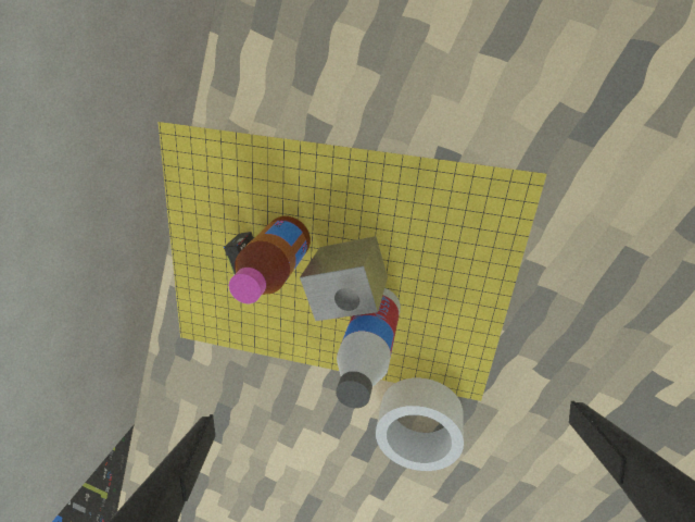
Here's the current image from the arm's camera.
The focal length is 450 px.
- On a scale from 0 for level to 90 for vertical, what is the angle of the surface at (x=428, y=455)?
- 90°
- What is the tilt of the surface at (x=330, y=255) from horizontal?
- 90°
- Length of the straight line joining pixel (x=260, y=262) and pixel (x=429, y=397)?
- 26cm
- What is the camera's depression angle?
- 61°
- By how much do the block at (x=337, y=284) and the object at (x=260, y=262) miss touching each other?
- 1cm
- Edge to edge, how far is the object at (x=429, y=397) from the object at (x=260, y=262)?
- 20cm
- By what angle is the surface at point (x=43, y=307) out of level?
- 90°
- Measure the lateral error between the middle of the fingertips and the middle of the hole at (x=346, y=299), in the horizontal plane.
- 16cm
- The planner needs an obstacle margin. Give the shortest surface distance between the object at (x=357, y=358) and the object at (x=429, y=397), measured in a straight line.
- 8cm
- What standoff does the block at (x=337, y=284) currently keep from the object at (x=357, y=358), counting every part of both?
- 1cm
